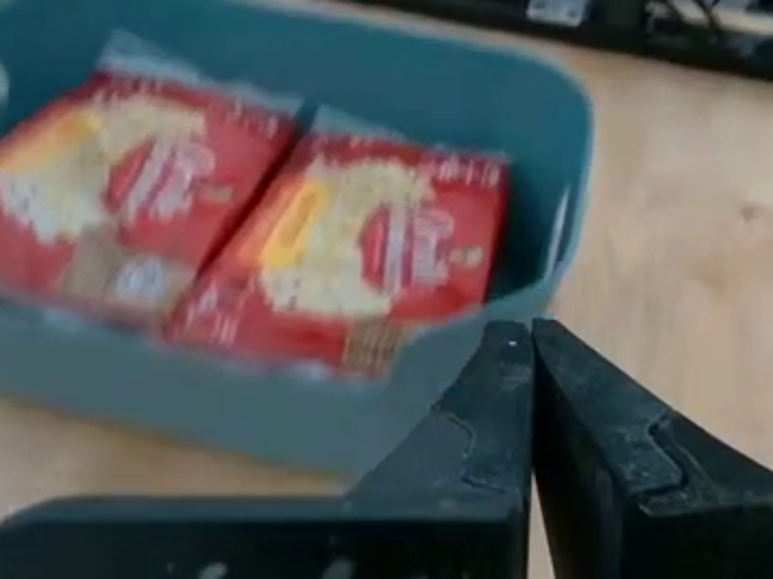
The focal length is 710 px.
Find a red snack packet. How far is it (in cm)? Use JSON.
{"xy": [358, 257], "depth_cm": 26.8}
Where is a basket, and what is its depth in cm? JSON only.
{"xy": [464, 94], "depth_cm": 34.2}
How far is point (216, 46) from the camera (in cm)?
35.5
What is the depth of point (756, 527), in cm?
4.0
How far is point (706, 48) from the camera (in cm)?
63.2
